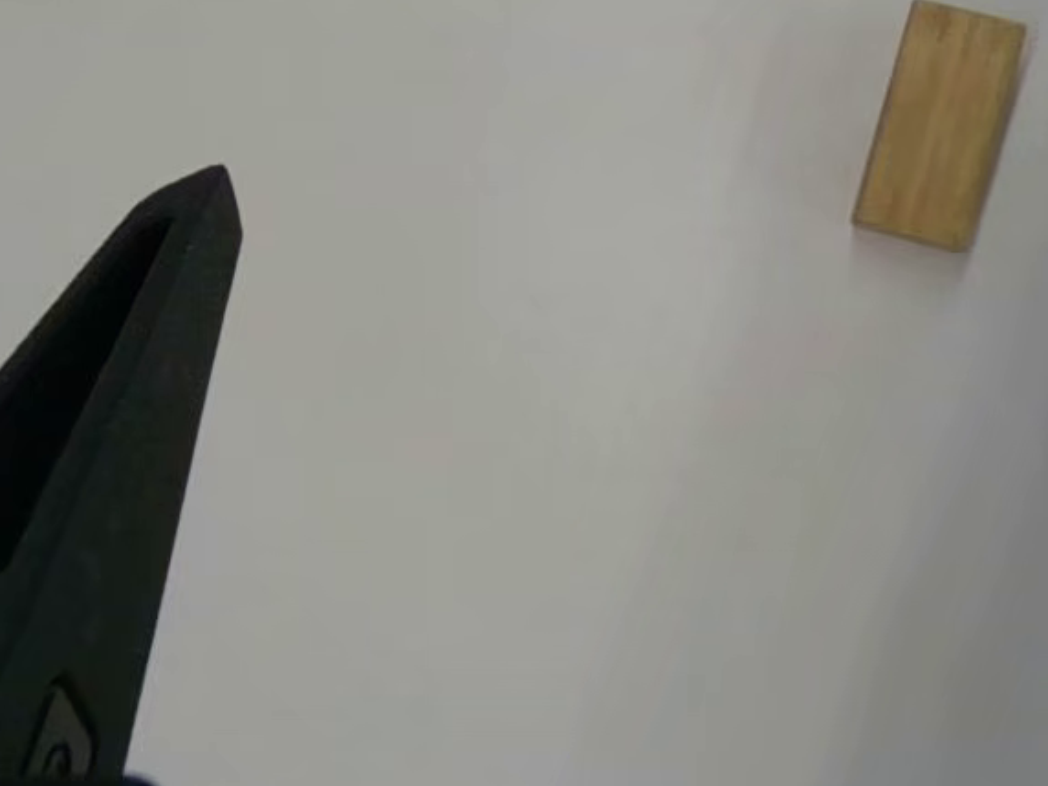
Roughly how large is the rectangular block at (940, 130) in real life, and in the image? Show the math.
Physical size ≈ 5.9 cm
Edges: (910, 241), (974, 11)
Apparent size = √((974 - 910)² + (241 - 11)²) = 239 px
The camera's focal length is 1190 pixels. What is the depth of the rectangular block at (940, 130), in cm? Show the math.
Depth = focal length × physical size / apparent size = 1190 × 5.9 / 239 = 29.4 cm
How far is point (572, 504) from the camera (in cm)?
34.7
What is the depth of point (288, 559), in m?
0.366
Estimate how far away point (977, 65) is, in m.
0.292
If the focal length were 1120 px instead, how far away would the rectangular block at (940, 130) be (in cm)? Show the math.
Depth = focal length × physical size / apparent size = 1120 × 5.9 / 239 = 27.6 cm
